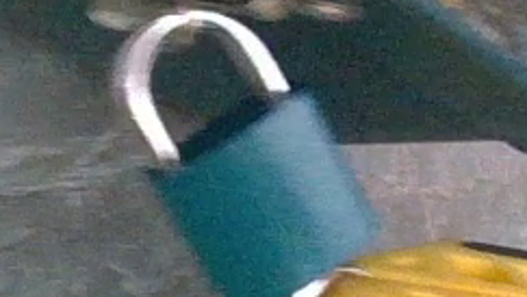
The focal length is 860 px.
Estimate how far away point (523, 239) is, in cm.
31.1
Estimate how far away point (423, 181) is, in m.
0.261
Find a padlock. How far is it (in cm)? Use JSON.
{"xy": [265, 198], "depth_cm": 11.3}
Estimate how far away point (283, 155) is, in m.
0.114
